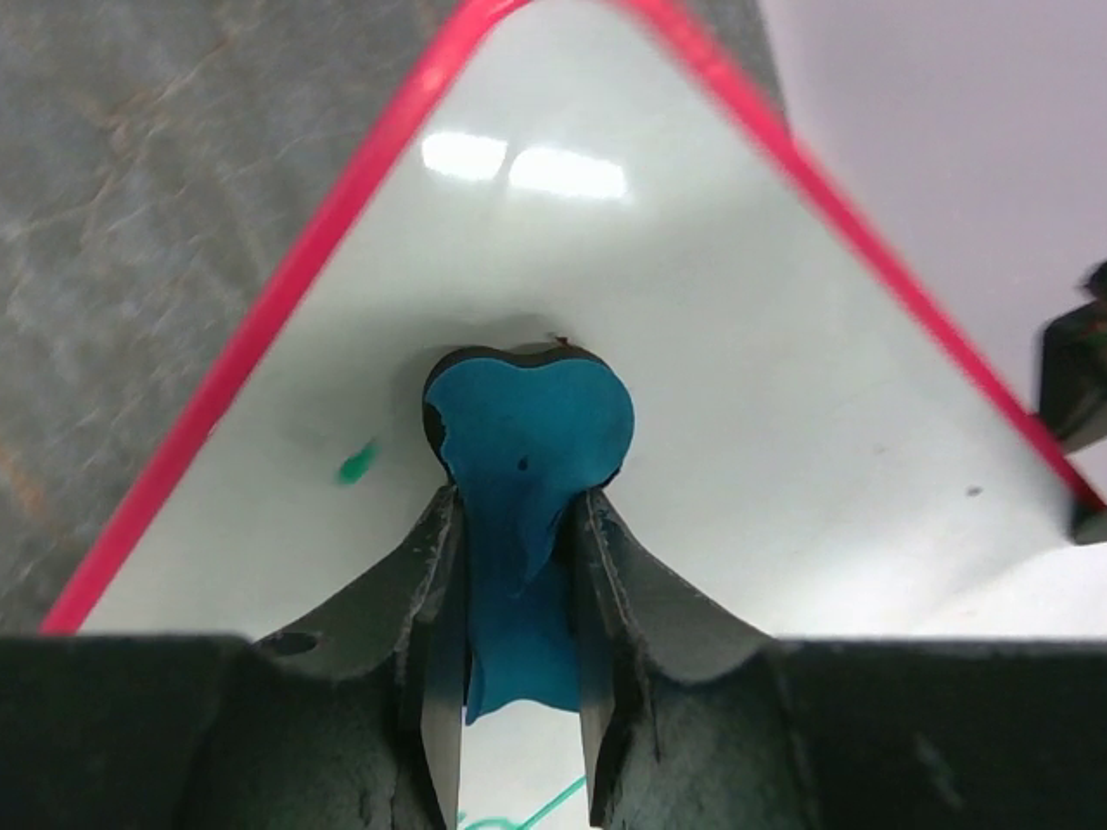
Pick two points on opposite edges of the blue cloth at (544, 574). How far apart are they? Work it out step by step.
Actual size ≈ 6.3 cm
Endpoints: (523, 353), (557, 708)
Size in the image = √((557 − 523)² + (708 − 353)²) = 357 px
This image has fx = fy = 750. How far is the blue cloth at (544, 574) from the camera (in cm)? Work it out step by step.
Distance from the camera = focal length × actual size ÷ size in the image = 750 × 6.3 ÷ 357 = 13.2 cm
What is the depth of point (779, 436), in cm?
18.2
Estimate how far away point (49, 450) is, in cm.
23.2
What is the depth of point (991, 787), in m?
0.031
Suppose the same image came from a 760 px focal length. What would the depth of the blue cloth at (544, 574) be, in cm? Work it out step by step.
Distance from the camera = focal length × actual size ÷ size in the image = 760 × 6.3 ÷ 357 = 13.4 cm
